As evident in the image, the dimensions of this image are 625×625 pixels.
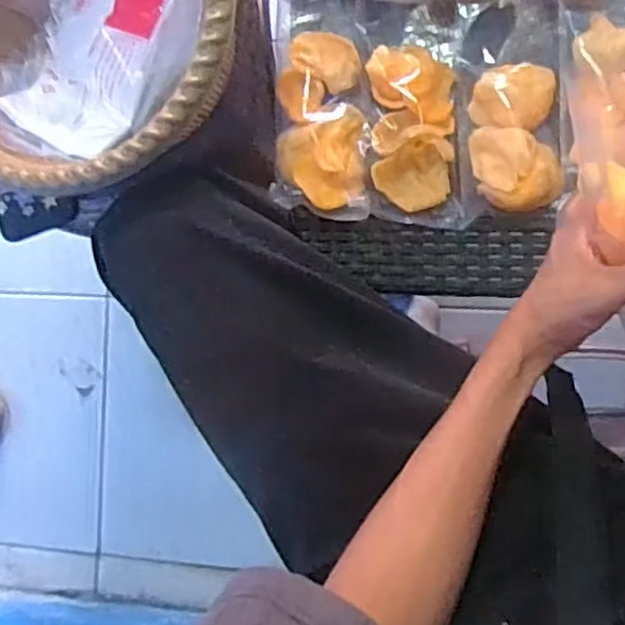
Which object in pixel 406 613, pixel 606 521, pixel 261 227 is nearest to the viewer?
pixel 406 613

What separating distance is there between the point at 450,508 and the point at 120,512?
0.86 metres

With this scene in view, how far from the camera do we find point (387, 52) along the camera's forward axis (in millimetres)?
555

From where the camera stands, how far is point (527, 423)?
50.9 centimetres

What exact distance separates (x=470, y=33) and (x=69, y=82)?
0.34m

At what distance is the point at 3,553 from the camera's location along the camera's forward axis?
1248 mm

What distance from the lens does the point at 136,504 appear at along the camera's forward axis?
1190mm

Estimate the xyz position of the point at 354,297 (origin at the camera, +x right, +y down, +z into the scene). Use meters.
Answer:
(0.035, -0.015, 0.550)

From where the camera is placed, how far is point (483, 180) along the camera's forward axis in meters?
0.55

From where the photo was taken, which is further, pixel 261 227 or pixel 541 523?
pixel 261 227

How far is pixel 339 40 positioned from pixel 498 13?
0.442 ft

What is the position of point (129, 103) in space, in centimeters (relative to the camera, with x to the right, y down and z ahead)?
(-15.0, -17.8, 59.1)

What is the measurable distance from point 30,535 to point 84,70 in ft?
2.80

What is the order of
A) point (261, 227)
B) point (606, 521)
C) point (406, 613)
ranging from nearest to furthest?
point (406, 613) < point (606, 521) < point (261, 227)

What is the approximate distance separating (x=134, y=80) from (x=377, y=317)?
0.28m

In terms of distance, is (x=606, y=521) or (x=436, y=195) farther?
(x=436, y=195)

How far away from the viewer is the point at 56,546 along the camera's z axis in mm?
1204

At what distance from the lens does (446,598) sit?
426mm

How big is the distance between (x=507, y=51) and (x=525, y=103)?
0.06 meters

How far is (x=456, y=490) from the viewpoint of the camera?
16.97 inches

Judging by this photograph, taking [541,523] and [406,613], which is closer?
[406,613]

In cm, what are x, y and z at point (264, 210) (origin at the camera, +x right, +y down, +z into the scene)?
(-3.6, -8.5, 56.9)

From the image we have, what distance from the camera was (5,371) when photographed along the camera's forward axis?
1191 millimetres
